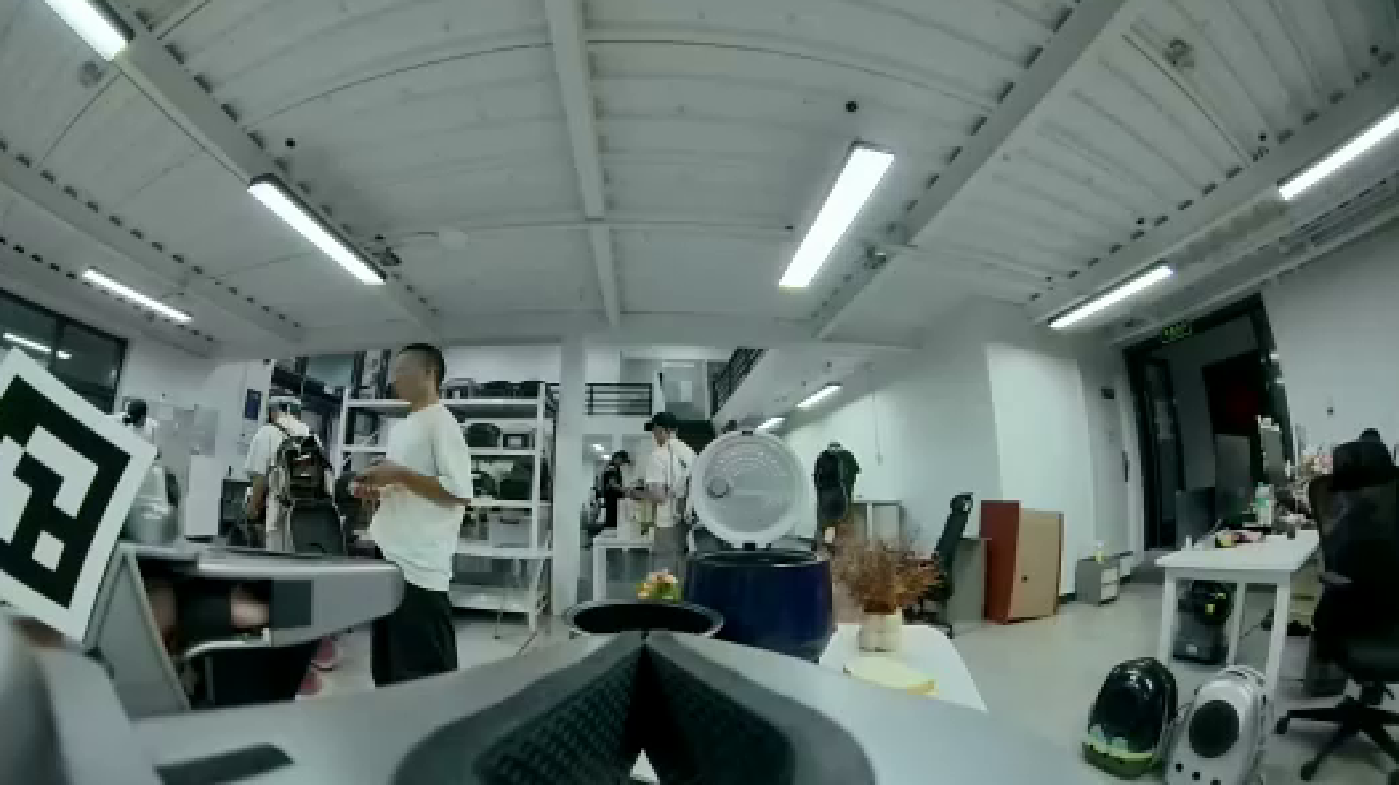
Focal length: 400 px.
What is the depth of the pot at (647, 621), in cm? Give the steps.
True size ≈ 23.1 cm
Edge pixels: (570, 617), (719, 617)
Size in the image = 719 − 570 = 149 px
Distance = focal length × true size / size in the image = 400 × 23.1 / 149 = 62.0 cm
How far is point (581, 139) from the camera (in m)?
1.627
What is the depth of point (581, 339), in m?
3.860
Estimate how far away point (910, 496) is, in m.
3.877
